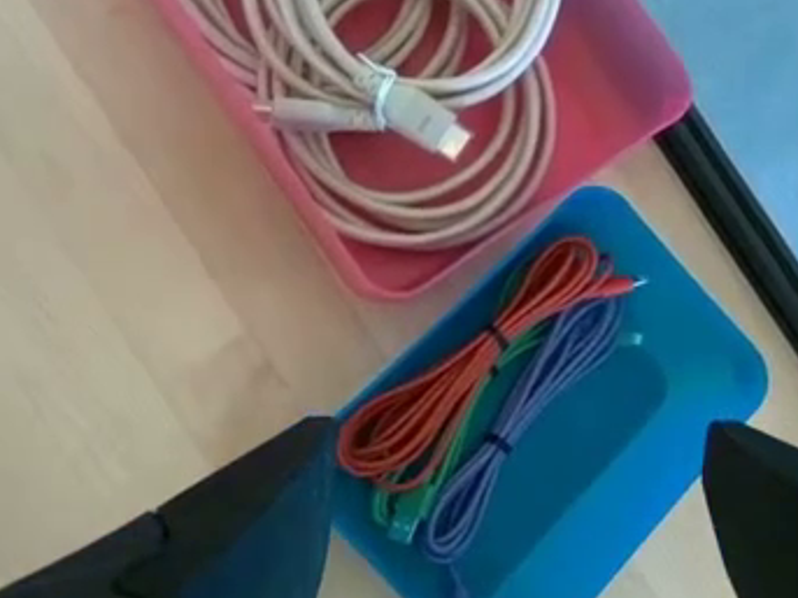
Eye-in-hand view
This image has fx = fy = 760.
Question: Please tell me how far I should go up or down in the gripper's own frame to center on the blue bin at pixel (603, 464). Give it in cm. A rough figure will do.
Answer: You'd move 15 cm down.

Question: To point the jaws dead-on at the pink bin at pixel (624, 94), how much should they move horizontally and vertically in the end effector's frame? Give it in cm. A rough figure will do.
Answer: Move the gripper 8 cm right and 3 cm up.

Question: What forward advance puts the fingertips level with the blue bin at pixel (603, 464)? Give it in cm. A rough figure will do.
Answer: About 24 cm, forward only.

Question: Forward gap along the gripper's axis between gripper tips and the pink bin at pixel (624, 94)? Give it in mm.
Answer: Still 320 mm.

